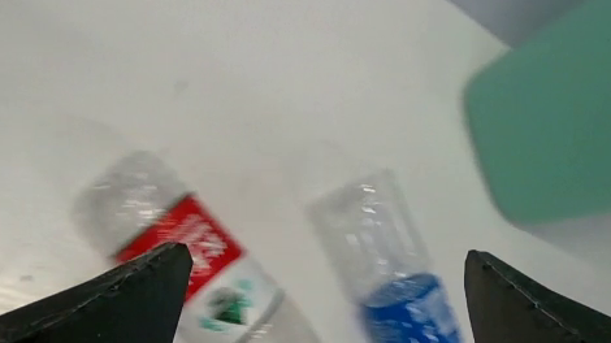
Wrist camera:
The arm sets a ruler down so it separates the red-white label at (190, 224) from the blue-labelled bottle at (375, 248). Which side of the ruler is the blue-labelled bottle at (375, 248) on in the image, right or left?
right
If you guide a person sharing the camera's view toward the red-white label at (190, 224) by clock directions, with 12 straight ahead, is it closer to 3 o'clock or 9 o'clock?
9 o'clock
